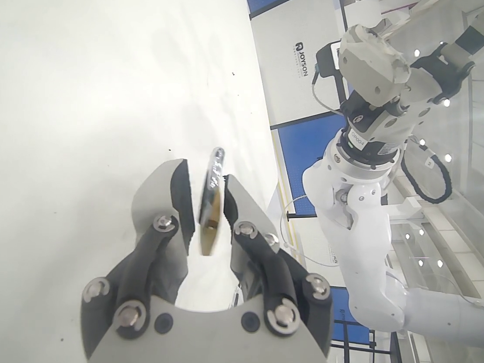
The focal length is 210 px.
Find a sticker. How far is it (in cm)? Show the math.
Position in the image: (355, 138)
Opposite edges: (348, 133), (364, 146)
Apparent span = √((364 - 348)² + (146 - 133)²) = 21 px
Actual span ≈ 2.3 cm
Distance from the camera = focal length · actual span / apparent span = 210 · 2.3 / 21 = 23.0 cm
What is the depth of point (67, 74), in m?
0.125
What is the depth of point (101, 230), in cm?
13.4
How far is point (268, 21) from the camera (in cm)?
258.1
